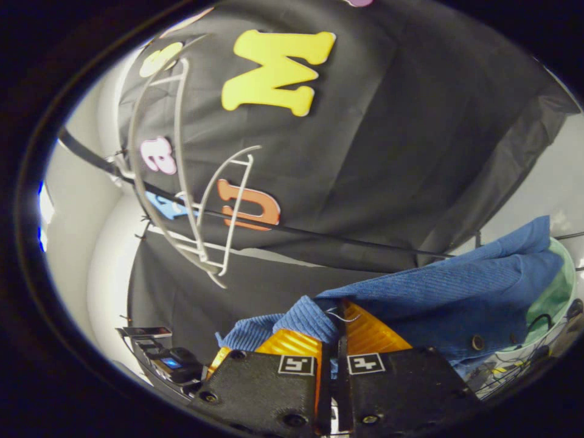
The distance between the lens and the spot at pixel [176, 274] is 1165 millimetres.
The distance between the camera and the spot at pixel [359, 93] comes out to 431 millimetres.
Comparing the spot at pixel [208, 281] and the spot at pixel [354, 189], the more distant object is the spot at pixel [208, 281].
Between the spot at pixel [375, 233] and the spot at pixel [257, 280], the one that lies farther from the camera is the spot at pixel [257, 280].
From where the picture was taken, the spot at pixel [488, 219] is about 607 millimetres away.
